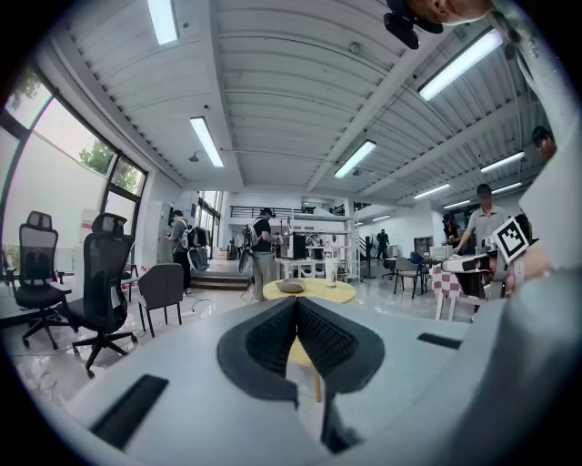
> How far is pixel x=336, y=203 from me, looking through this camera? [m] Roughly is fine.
Approximately 5.46 metres.
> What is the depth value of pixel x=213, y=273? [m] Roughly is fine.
Its depth is about 3.23 metres.
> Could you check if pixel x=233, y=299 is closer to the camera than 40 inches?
No.
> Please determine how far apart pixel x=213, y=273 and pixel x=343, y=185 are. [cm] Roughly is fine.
About 450 centimetres, straight-line.
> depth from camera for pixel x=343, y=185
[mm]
Roughly 3972 millimetres.
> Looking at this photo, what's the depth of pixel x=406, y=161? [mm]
Depth: 2430 millimetres.
